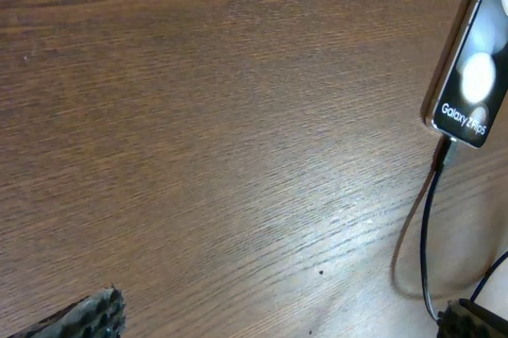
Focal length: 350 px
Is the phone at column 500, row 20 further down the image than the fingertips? No.
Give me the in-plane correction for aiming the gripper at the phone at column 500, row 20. Go 14.5 cm to the right and 7.4 cm up.
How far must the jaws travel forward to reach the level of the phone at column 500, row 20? 19.3 cm along the approach axis.
